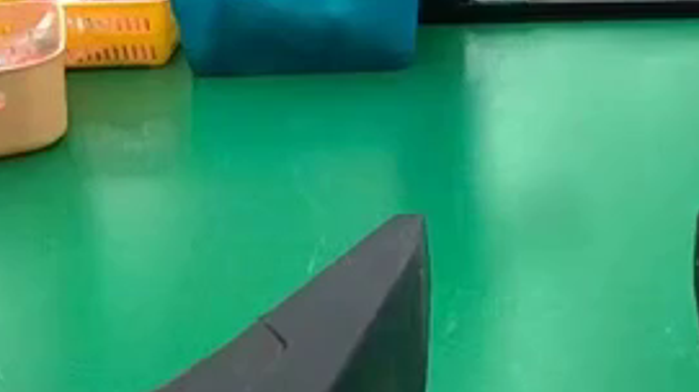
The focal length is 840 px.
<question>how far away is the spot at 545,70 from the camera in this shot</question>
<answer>653 mm.</answer>
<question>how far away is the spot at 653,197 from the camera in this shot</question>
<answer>468 mm.</answer>
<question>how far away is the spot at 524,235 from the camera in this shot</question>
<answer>444 mm.</answer>
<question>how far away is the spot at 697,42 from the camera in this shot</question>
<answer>696 mm.</answer>
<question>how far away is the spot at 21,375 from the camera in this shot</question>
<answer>381 mm.</answer>
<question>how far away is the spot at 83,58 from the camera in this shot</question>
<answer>703 mm.</answer>
